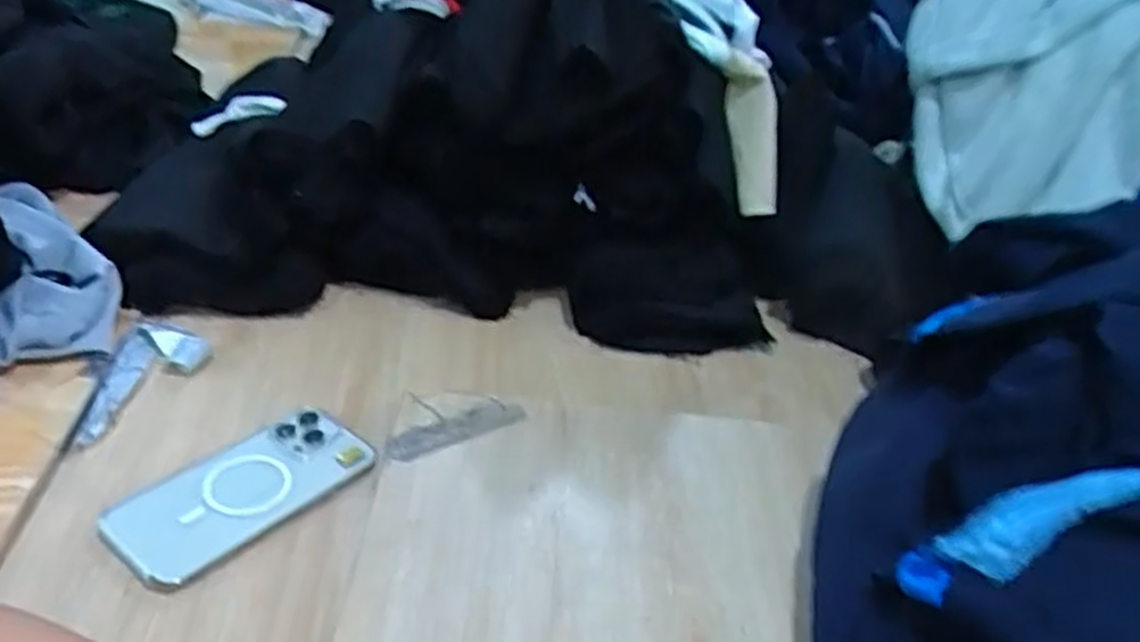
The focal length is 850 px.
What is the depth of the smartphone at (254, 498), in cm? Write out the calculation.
Edges: (121, 560), (361, 437)
Real span parallel to the image plane ~ 17.5 cm
Span in pixels = sqrt((361 - 121)**2 + (560 - 437)**2) = 270 px
Distance = focal length * real span / span in pixels = 850 * 17.5 / 270 = 55.1 cm
